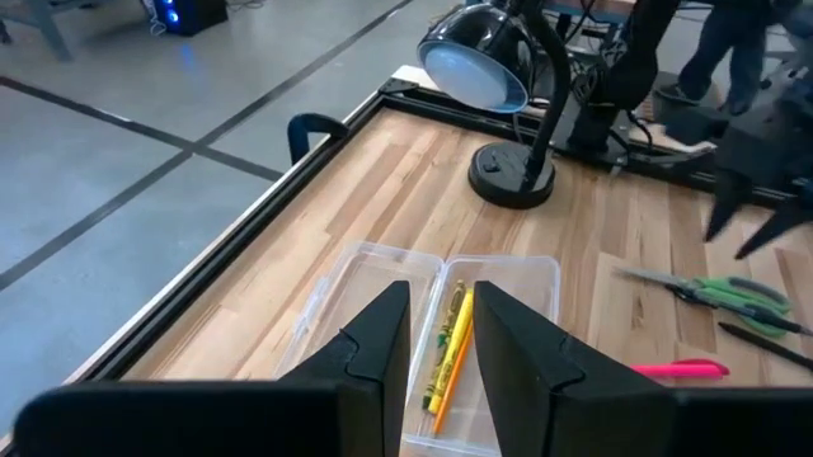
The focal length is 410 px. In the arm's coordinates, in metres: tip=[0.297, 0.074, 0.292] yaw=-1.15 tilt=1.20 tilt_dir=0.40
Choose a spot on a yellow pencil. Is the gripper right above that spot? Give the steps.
Yellow pencil: pixel (447, 358)
Where the gripper would land: below the picture
Error right in the picture ≈ 0.040 m
Error up in the picture ≈ 0.156 m
Picture right, in the arm's axes = (cos(yaw), sin(yaw)) = (cos(-1.15), sin(-1.15)) = (0.408, -0.913)
Picture up, in the arm's axes = (-sin(yaw), cos(yaw)) = (0.913, 0.408)
Move = error right × picture right + error up × picture up = 0.040 × (0.408, -0.913) + 0.156 × (0.913, 0.408) = (0.159, 0.027) m
Target = tip + move = (0.297, 0.074) + (0.159, 0.027) = (0.456, 0.101) m
Distance to move = √(0.159² + 0.027²) = 0.161 m
Lined up (within 0.02 m)? 0.161 ≥ 0.02, so no
